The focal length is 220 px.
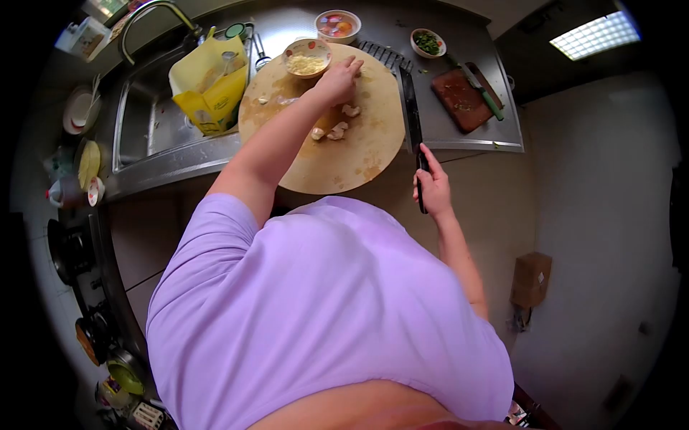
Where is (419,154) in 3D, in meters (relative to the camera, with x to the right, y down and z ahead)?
(0.137, -0.120, 0.407)

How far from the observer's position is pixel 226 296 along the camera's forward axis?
5.52 inches

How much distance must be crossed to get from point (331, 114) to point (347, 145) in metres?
0.083

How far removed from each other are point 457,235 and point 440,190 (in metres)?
0.091

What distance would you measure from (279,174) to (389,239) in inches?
7.11

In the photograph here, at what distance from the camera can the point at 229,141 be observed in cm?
50.1

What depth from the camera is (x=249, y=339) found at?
0.124 meters

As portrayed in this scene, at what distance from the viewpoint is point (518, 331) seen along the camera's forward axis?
1.561m

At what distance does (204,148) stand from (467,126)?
0.753m

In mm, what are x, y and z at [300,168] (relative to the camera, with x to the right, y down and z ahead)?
(-106, -105, 469)

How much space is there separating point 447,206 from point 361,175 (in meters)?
0.198

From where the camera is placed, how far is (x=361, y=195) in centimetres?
124.4

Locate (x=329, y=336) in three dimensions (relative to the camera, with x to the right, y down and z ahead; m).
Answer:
(-0.015, 0.091, 0.149)

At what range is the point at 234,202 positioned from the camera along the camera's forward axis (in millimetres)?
209

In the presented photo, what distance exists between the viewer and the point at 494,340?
0.667 ft

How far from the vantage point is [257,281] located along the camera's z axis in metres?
0.159

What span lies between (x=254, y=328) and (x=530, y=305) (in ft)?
7.902

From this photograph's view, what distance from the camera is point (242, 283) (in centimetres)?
15.4
